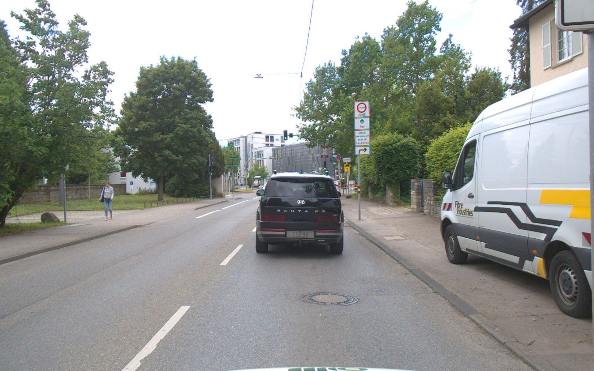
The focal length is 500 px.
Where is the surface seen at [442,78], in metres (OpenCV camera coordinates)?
(9.88, -6.91, 34.97)

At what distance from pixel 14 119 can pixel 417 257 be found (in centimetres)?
1263

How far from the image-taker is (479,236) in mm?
7835

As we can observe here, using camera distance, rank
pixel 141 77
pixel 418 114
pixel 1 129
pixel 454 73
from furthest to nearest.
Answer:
pixel 141 77 > pixel 418 114 > pixel 454 73 > pixel 1 129

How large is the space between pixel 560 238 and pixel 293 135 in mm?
44233

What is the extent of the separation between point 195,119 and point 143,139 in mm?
5497

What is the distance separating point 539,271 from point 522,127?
177 centimetres

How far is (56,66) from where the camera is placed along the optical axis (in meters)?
17.9

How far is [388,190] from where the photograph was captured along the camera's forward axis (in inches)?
1137

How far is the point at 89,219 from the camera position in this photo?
2415 cm

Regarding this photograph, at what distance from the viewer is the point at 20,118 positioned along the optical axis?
55.6ft

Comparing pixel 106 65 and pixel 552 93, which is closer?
pixel 552 93

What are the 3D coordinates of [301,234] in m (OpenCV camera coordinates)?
(0.00, 0.97, 9.74)

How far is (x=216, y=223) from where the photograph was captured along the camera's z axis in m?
18.5

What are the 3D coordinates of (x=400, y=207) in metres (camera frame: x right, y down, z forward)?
(5.08, 1.23, 25.62)

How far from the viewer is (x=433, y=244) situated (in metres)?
11.5

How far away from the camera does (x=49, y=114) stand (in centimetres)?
1654

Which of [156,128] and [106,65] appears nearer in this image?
[106,65]

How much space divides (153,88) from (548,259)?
38.0m

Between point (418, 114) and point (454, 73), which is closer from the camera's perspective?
point (454, 73)

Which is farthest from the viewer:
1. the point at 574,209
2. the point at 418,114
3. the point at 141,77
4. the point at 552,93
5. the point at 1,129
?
the point at 141,77

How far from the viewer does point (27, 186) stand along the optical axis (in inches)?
666

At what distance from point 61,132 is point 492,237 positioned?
14909mm
